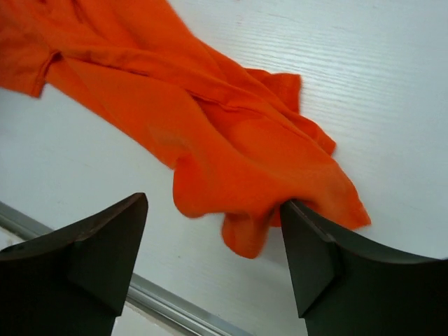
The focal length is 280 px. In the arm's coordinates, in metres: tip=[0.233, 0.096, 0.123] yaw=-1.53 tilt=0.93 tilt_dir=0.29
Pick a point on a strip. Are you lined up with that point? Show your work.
Strip: pixel (176, 308)
Spot straight below the gripper: (237, 195)
Gap right in the picture ~ -0.087 m
Gap up in the picture ~ -0.129 m
Picture right, in the arm's axes = (cos(yaw), sin(yaw)) = (cos(-1.53), sin(-1.53)) = (0.041, -0.999)
Picture up, in the arm's axes = (-sin(yaw), cos(yaw)) = (0.999, 0.041)
Move = gap right * picture right + gap up * picture up = -0.087 * (0.041, -0.999) + (-0.129) * (0.999, 0.041) = (-0.132, 0.082) m
Goal = tip + move = (0.233, 0.096) + (-0.132, 0.082) = (0.101, 0.178) m
Distance to move = sqrt((-0.132)**2 + 0.082**2) = 0.155 m
Lined up (within 0.02 m)? 0.155 >= 0.02, so no
